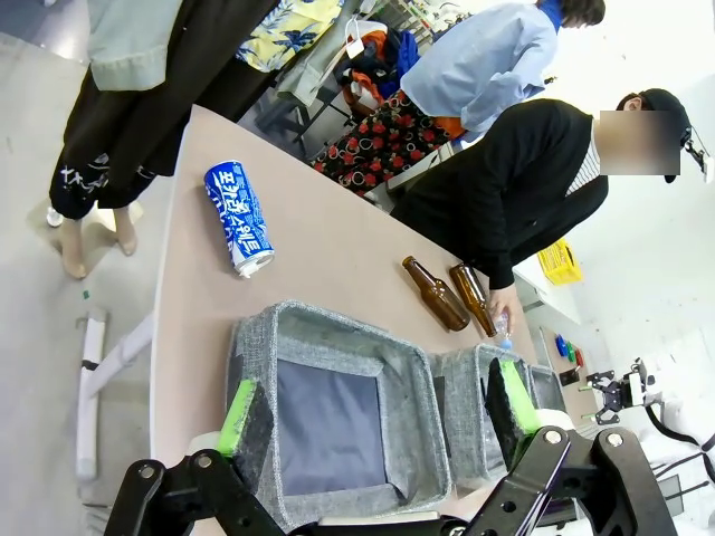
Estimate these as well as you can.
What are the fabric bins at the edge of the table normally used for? They are normally used for storing and sorting items.
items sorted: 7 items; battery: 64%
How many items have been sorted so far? So far, 7 items have been sorted.
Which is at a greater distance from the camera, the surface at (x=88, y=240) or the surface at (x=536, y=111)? the surface at (x=88, y=240)
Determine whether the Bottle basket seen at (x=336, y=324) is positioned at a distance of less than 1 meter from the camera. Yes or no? yes
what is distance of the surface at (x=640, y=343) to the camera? 2.25 meters
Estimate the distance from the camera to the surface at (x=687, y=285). 2.01 meters
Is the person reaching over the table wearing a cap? Yes, that person is wearing a dark cap.
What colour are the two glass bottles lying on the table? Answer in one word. Brown
